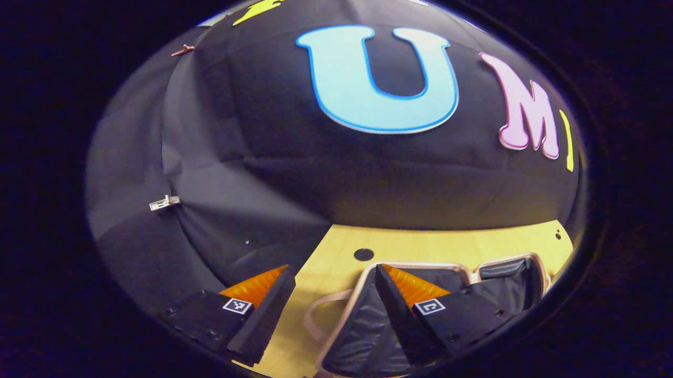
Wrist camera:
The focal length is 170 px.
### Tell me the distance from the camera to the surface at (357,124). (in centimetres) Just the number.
29.3

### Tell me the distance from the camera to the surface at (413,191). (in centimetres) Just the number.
35.9

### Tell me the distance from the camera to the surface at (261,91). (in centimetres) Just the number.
31.1

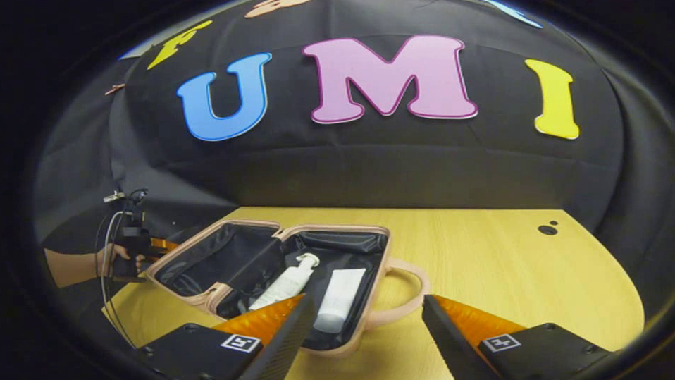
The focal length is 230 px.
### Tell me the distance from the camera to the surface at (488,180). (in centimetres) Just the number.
47.5

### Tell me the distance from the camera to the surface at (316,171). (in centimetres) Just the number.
58.2

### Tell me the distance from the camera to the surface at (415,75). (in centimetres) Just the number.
40.6

